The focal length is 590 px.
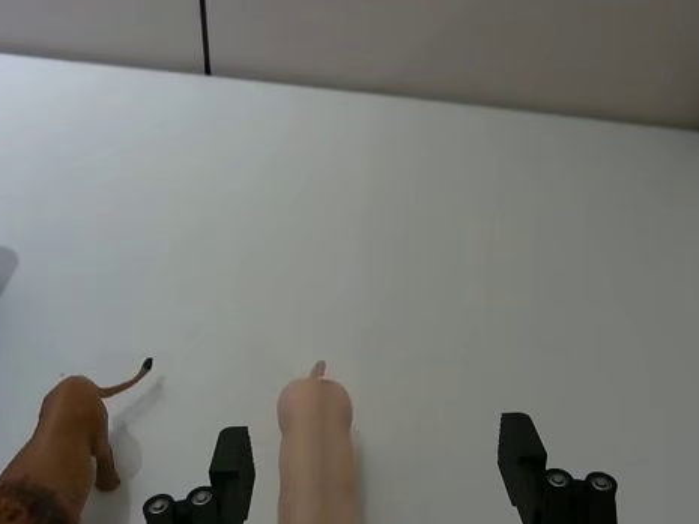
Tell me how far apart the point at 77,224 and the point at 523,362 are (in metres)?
0.263

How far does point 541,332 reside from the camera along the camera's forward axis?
0.319 metres

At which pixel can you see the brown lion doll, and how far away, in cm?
(30,491), 17.6 cm

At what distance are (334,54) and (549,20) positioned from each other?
0.539 ft

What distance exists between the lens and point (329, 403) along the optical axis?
0.246 m

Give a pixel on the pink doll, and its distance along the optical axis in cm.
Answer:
(314, 475), 22.0 cm

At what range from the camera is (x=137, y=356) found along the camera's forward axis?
0.938 ft

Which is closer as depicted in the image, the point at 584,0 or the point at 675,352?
the point at 675,352

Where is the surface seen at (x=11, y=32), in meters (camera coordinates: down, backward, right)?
(-0.179, -0.469, -0.263)

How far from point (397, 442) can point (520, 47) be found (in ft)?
1.096

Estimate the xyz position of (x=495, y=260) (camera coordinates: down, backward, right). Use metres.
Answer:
(-0.001, -0.357, 0.088)

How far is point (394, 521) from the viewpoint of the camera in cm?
24.0

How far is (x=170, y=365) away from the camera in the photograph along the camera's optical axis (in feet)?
0.930

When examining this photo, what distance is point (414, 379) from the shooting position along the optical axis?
0.956 ft

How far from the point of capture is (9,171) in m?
0.373

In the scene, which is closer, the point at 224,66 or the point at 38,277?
the point at 38,277

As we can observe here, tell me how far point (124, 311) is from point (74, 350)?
0.031 metres

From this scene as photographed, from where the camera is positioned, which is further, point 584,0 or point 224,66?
point 224,66

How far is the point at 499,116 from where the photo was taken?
0.479m
